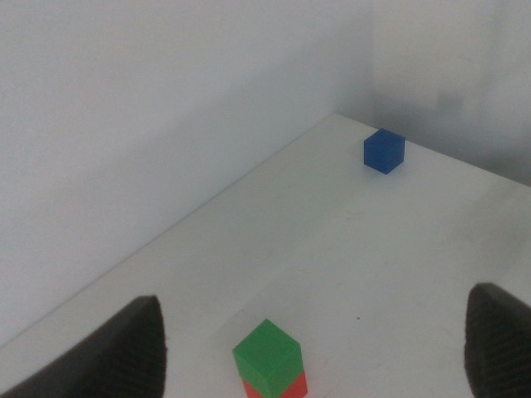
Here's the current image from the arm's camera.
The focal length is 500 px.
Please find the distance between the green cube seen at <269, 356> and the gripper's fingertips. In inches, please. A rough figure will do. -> Around 16 inches.
